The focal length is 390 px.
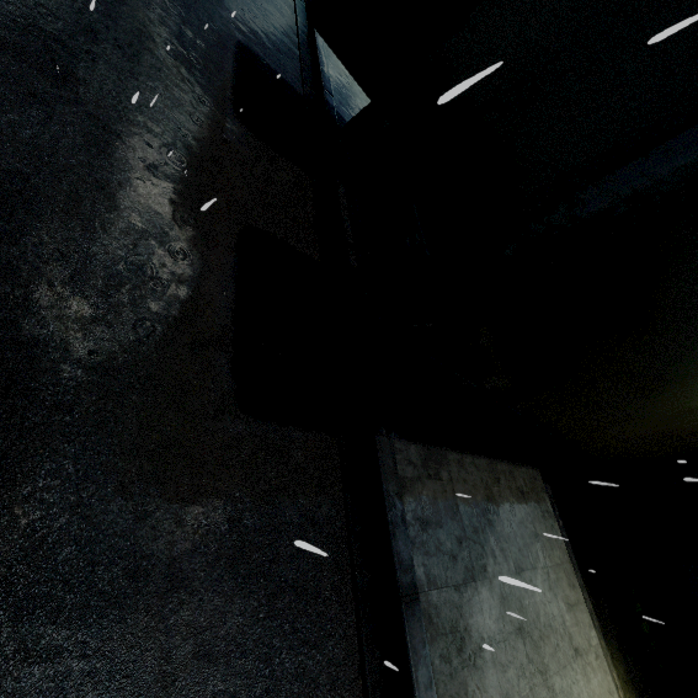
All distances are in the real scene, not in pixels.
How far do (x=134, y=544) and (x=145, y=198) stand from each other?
3.43 m

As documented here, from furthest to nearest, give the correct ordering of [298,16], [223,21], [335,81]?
[298,16] → [335,81] → [223,21]

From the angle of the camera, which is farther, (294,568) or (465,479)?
(465,479)

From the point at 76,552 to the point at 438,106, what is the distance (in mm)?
4297

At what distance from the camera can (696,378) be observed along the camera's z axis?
475cm

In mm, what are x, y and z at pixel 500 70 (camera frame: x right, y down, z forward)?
(1166, -2139, 2983)

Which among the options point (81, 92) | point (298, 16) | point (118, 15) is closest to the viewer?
point (81, 92)

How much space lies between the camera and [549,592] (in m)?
6.42

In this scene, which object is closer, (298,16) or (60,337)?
(60,337)

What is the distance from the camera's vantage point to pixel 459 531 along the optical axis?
17.6 feet

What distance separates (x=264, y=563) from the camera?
11.5ft

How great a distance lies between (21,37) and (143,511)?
4888 millimetres

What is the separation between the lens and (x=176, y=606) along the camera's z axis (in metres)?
2.90

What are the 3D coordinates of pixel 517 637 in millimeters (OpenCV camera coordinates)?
(2258, 3845, 5266)

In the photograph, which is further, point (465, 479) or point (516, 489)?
point (516, 489)

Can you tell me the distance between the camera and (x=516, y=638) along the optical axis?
5235 mm

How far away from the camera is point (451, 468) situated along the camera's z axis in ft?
19.4

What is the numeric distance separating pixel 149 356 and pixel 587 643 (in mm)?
8183

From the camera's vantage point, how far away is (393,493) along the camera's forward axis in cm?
469

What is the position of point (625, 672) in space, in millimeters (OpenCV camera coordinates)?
(6259, 7303, 8862)

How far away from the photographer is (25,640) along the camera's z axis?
2.31m

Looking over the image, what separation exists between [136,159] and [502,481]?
7250 mm

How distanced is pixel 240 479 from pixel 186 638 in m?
1.20
